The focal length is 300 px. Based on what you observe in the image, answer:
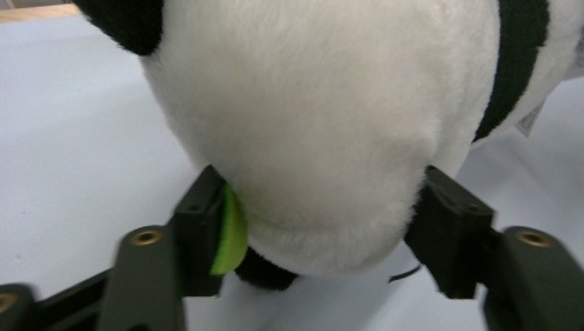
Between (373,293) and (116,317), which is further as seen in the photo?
(373,293)

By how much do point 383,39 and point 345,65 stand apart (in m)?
0.012

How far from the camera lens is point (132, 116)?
18.3 centimetres

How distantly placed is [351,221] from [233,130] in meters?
0.046

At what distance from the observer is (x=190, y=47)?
0.080 m

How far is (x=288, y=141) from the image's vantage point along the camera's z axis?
8.4cm

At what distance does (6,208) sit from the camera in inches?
5.23

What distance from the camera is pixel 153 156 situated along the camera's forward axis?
16.7 centimetres

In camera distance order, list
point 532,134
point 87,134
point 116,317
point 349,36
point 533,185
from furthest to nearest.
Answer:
point 532,134 → point 533,185 → point 87,134 → point 349,36 → point 116,317

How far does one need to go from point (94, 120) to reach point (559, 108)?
40.2cm

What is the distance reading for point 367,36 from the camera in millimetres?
77

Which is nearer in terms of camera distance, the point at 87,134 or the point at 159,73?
the point at 159,73

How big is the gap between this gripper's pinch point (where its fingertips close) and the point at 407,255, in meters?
0.077

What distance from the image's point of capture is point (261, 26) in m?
0.074

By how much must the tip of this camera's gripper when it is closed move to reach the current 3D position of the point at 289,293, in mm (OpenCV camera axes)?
(-11, 49, 19)

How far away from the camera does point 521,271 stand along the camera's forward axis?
0.180ft

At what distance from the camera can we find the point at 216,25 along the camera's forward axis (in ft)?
0.246

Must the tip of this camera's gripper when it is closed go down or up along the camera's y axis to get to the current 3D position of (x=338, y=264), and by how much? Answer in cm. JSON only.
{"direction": "down", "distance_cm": 2.6}

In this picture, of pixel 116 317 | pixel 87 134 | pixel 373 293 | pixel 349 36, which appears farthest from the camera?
pixel 87 134

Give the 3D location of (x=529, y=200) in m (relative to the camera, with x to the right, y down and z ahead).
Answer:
(0.162, 0.024, 0.202)

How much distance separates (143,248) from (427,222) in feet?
0.227

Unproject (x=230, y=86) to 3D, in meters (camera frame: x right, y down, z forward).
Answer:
(-0.017, -0.021, 0.080)

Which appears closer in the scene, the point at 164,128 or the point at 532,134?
the point at 164,128

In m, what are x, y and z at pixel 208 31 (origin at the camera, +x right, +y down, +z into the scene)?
(-0.021, -0.034, 0.076)

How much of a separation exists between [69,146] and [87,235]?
5.7 cm

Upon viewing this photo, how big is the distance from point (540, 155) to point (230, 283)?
0.258 metres

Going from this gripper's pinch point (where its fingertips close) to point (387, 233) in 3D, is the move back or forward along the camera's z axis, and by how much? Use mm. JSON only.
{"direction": "back", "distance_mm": 29}
